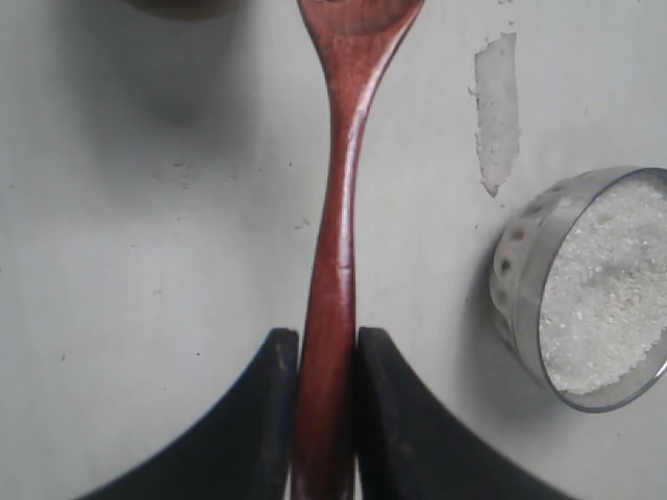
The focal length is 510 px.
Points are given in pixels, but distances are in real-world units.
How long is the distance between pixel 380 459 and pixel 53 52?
0.195 m

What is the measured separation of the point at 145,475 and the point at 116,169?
0.176 m

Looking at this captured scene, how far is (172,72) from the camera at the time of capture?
0.219m

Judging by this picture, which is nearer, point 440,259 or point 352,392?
point 352,392

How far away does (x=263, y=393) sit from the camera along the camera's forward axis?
0.086 metres

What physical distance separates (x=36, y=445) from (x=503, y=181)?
10.88 inches

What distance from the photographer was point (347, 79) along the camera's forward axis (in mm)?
127

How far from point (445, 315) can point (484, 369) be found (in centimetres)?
5.5

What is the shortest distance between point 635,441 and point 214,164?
419 millimetres

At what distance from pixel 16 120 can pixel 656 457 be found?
0.535m

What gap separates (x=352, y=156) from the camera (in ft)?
0.385

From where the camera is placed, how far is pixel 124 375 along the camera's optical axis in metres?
0.235

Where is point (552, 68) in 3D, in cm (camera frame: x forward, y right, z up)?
(31.1, 13.3, 9.6)

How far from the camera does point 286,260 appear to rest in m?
0.259

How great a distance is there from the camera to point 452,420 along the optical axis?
3.15 inches

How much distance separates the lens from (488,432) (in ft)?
1.148

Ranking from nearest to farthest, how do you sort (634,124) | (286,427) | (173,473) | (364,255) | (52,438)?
(173,473), (286,427), (52,438), (364,255), (634,124)

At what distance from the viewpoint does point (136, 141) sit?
21.8 centimetres

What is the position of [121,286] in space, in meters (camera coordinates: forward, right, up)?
(0.227, -0.092, -0.026)

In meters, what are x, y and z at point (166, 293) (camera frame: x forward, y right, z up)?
(0.236, -0.076, -0.030)

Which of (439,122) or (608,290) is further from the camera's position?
(608,290)

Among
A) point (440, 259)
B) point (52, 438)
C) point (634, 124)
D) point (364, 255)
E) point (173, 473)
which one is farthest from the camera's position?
point (634, 124)

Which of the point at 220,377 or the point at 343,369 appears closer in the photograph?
the point at 343,369
